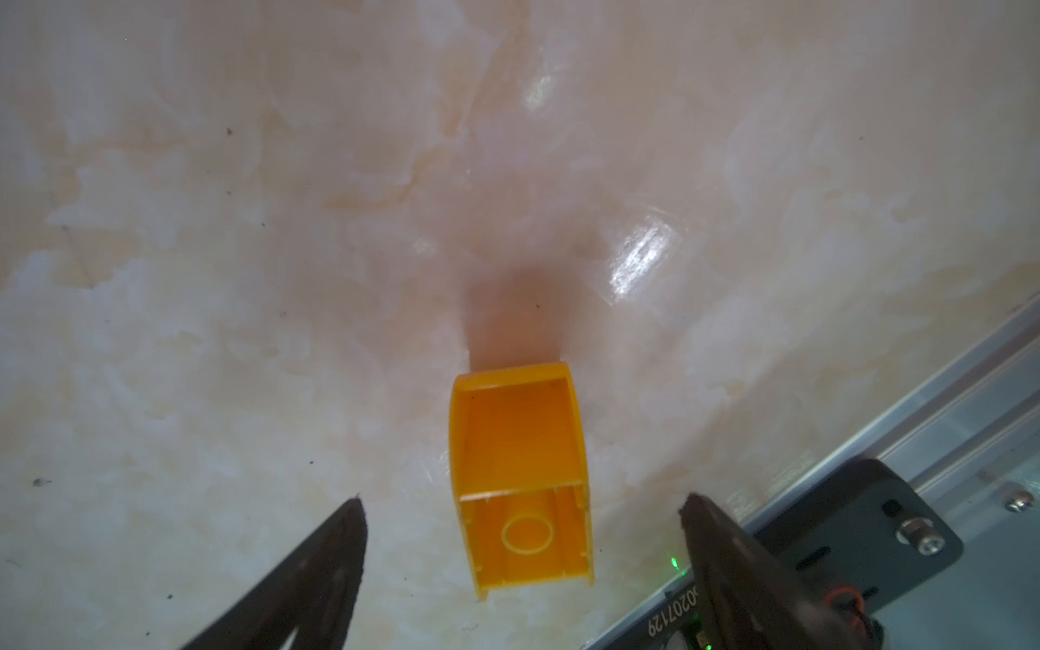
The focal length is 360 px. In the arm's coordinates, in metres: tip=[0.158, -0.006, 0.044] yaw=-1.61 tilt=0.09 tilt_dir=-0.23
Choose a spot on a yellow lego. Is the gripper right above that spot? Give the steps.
Yellow lego: pixel (520, 478)
Where the gripper would land: (520, 518)
Gap right in the picture ≈ -0.001 m
Gap up in the picture ≈ 0.016 m
Picture right, in the arm's axes = (cos(yaw), sin(yaw)) = (cos(-1.61), sin(-1.61)) = (-0.039, -0.999)
Picture up, in the arm's axes = (-sin(yaw), cos(yaw)) = (0.999, -0.039)
Move = gap right · picture right + gap up · picture up = -0.001 · (-0.039, -0.999) + 0.016 · (0.999, -0.039) = (0.016, 0.000) m
Target = tip + move = (0.158, -0.006) + (0.016, 0.000) = (0.174, -0.006) m
Length of the move = √(0.016² + 0.000²) = 0.016 m
Lined up (within 0.02 m)? 0.016 < 0.02, so yes
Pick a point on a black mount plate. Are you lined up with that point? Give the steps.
Black mount plate: pixel (844, 534)
Where the gripper would land: (520, 518)
Gap right in the picture ≈ 0.130 m
Gap up in the picture ≈ -0.050 m
Picture right, in the arm's axes = (cos(yaw), sin(yaw)) = (cos(-1.61), sin(-1.61)) = (-0.039, -0.999)
Picture up, in the arm's axes = (-sin(yaw), cos(yaw)) = (0.999, -0.039)
Move = gap right · picture right + gap up · picture up = 0.130 · (-0.039, -0.999) + (-0.050) · (0.999, -0.039) = (-0.055, -0.128) m
Target = tip + move = (0.158, -0.006) + (-0.055, -0.128) = (0.103, -0.134) m
Length of the move = √((-0.055)² + (-0.128)²) = 0.139 m
Lined up (within 0.02 m)? 0.139 ≥ 0.02, so no
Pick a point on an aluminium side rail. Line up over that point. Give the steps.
Aluminium side rail: pixel (925, 418)
Where the gripper would land: (520, 518)
Gap right in the picture ≈ 0.156 m
Gap up in the picture ≈ -0.006 m (measured in the arm's xy plane; from this camera angle, the point appears above the landing spot)
Picture right, in the arm's axes = (cos(yaw), sin(yaw)) = (cos(-1.61), sin(-1.61)) = (-0.039, -0.999)
Picture up, in the arm's axes = (-sin(yaw), cos(yaw)) = (0.999, -0.039)
Move = gap right · picture right + gap up · picture up = 0.156 · (-0.039, -0.999) + (-0.006) · (0.999, -0.039) = (-0.012, -0.156) m
Target = tip + move = (0.158, -0.006) + (-0.012, -0.156) = (0.146, -0.162) m
Length of the move = √((-0.012)² + (-0.156)²) = 0.156 m
Lined up before the move (within 0.02 m)? 0.156 ≥ 0.02, so no
